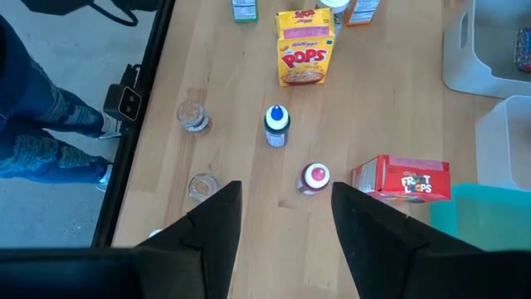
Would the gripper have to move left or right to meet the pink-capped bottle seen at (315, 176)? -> right
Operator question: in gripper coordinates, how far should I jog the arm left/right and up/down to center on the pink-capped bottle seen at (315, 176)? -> 4.8 cm right / 8.2 cm down
